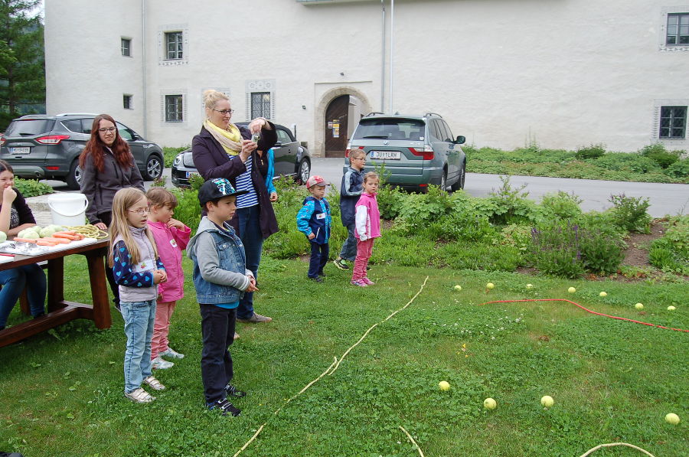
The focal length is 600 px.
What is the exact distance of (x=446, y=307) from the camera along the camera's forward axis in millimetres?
5824

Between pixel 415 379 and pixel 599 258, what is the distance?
4.22 meters

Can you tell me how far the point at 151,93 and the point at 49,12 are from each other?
18.1 feet

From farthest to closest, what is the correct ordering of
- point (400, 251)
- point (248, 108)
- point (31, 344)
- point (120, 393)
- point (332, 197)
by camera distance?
1. point (248, 108)
2. point (332, 197)
3. point (400, 251)
4. point (31, 344)
5. point (120, 393)

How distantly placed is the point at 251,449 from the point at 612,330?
3407 millimetres

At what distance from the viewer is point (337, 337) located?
16.3 ft

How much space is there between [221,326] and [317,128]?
23949 mm

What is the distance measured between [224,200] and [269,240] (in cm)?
510

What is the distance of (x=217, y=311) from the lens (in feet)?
12.0

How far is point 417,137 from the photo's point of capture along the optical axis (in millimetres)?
11375

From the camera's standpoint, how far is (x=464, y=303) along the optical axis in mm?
5996

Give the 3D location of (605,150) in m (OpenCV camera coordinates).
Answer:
(10.27, -3.07, 23.62)

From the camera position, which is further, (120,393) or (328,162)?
(328,162)

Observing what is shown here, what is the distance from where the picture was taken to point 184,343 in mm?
4875

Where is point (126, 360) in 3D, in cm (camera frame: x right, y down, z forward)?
(-140, 85, 386)

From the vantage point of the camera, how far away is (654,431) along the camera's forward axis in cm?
346

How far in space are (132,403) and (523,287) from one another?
435 cm

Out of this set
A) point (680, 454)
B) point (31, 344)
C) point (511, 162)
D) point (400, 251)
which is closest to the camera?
point (680, 454)

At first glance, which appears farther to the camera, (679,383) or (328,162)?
(328,162)

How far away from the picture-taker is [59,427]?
3506 mm

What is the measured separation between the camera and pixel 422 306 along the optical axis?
5.88 m

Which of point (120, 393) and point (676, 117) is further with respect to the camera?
point (676, 117)

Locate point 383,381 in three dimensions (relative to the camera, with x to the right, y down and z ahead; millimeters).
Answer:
(262, 1039, 4082)
